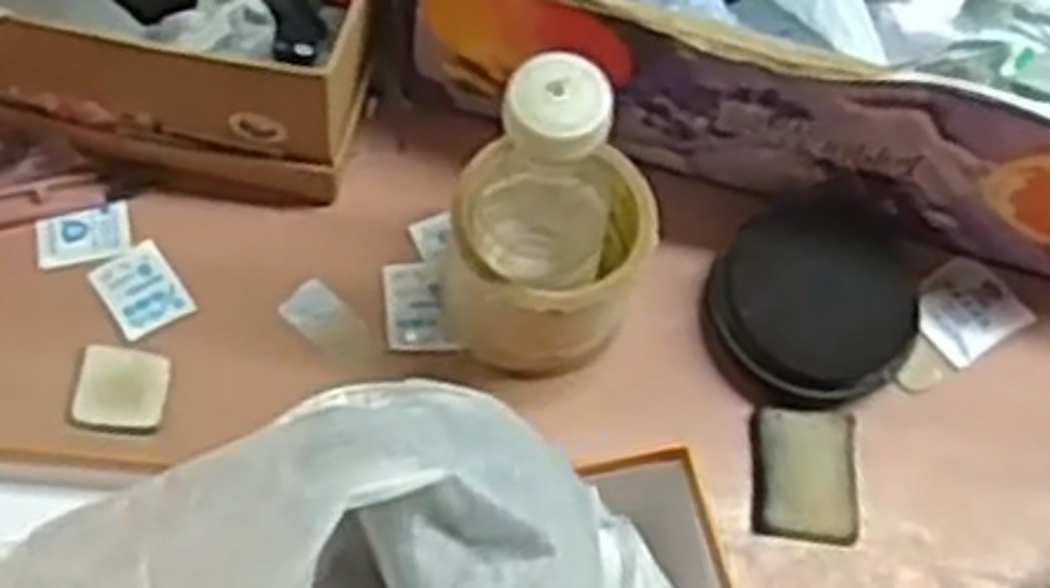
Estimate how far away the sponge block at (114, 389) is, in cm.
73.0
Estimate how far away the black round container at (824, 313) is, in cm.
73.8
